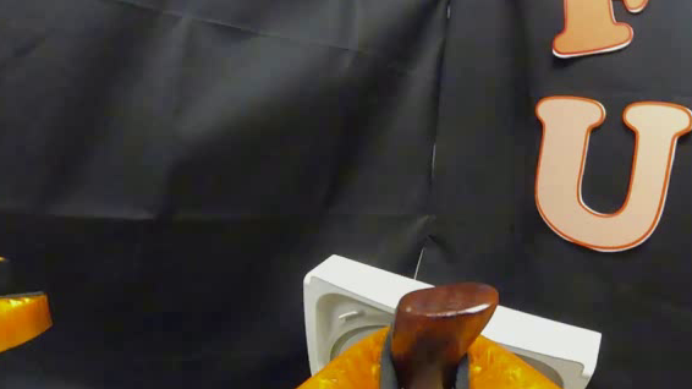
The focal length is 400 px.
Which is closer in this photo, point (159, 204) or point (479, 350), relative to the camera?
point (479, 350)

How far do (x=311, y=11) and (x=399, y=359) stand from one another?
79.7 cm

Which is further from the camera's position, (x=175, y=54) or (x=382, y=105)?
(x=382, y=105)

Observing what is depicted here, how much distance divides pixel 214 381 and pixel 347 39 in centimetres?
91.0

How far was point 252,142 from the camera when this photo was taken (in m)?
0.71

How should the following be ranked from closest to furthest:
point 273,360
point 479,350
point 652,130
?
point 479,350, point 652,130, point 273,360

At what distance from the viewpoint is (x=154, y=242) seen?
2.037ft

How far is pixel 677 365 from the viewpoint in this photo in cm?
42.9

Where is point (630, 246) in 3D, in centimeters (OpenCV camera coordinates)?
(48.8, 12.0, 55.0)

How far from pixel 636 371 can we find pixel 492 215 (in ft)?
1.74

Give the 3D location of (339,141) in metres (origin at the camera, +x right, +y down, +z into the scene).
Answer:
(-0.016, -0.129, 0.837)

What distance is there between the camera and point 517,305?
0.79 meters

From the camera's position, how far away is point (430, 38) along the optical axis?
949 mm

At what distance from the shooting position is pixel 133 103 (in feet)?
1.82

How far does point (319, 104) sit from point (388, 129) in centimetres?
20.5

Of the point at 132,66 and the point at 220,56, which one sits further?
the point at 220,56

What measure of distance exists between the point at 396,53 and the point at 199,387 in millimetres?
1005

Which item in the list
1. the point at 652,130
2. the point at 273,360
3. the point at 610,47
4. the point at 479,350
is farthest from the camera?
the point at 273,360

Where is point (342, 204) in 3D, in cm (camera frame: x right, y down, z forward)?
(-0.8, 2.7, 87.7)

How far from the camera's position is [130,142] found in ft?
1.84

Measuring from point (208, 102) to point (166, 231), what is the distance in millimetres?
263

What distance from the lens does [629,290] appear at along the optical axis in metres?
0.55

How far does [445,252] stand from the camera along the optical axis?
1002 millimetres
